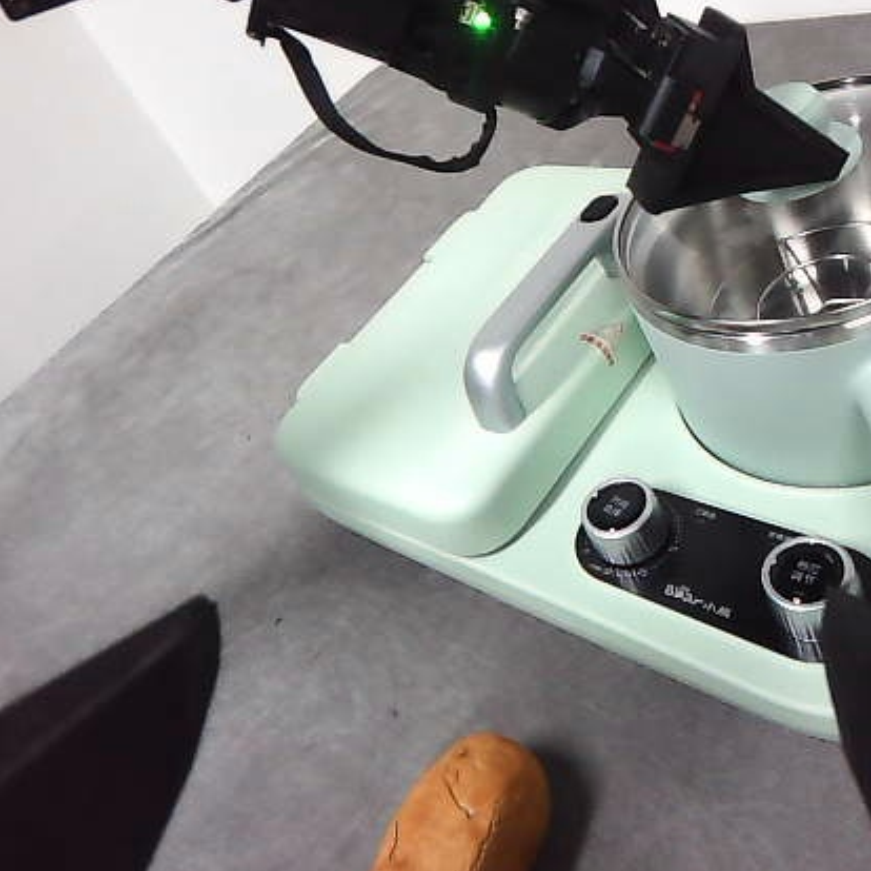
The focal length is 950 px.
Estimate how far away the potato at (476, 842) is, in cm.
37.2
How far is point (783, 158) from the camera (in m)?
0.353
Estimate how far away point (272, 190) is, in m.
0.966
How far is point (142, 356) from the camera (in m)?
0.822
